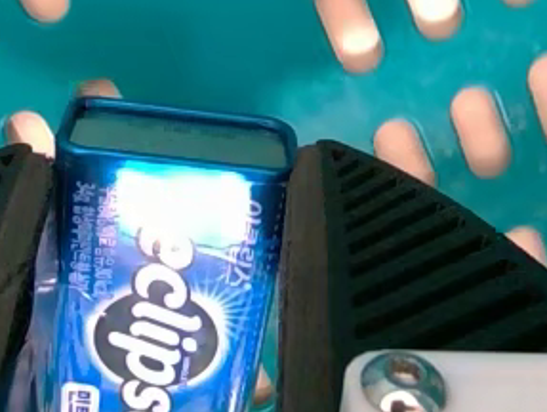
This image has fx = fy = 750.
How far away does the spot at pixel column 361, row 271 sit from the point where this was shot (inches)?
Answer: 3.8 inches
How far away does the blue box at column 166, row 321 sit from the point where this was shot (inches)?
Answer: 5.0 inches
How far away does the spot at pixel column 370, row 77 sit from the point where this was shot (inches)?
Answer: 6.4 inches
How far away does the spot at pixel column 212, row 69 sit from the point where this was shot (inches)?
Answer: 6.2 inches
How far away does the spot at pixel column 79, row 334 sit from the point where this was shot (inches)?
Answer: 5.0 inches
